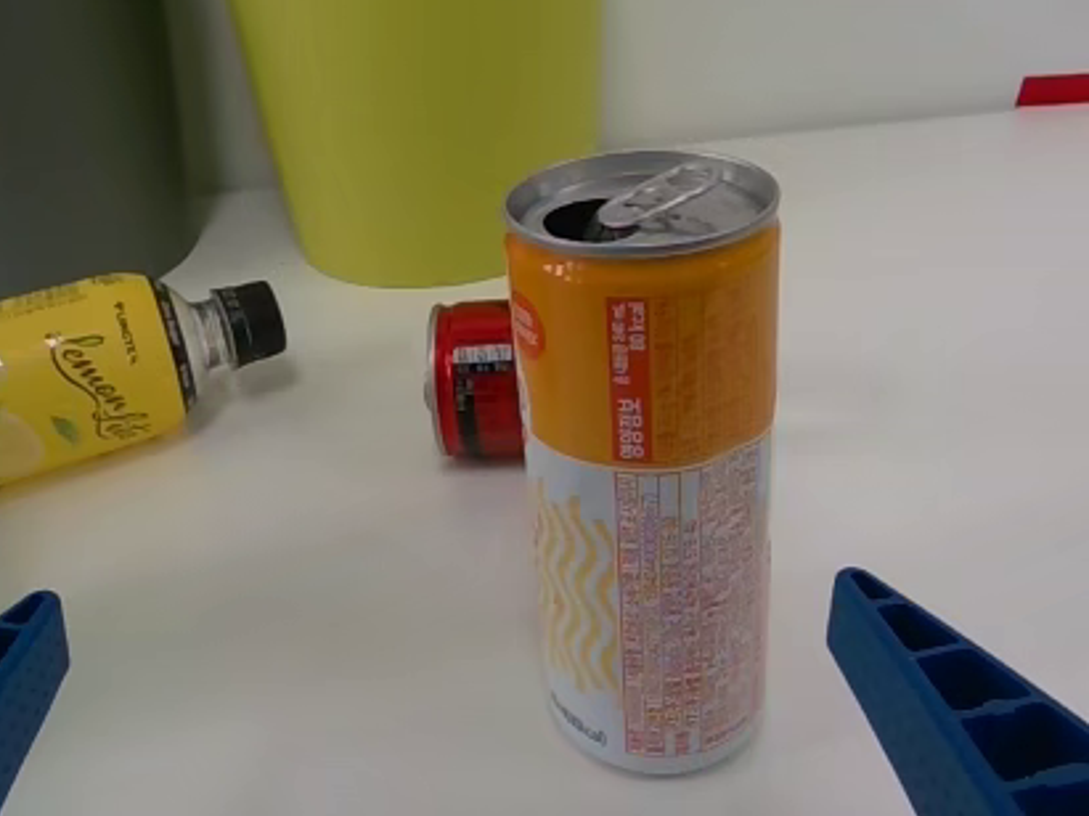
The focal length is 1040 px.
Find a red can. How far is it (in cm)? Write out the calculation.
Position in the image: (472, 398)
Edge pixels: (462, 302), (478, 455)
Apparent span = sqrt((478 - 462)^2 + (455 - 302)^2) = 154 px
Actual span ≈ 5.1 cm
Distance from the camera = focal length * actual span / apparent span = 1040 * 5.1 / 154 = 34.4 cm
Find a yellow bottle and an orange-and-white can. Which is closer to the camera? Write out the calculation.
Yellow bottle: pixel (43, 380), depth ≈ 35.6 cm
Orange-and-white can: pixel (645, 327), depth ≈ 18.3 cm
Depths: 18.3 < 35.6
Closer to the camera: orange-and-white can
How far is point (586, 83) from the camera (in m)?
0.494
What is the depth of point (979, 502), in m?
0.311
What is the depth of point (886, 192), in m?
0.536
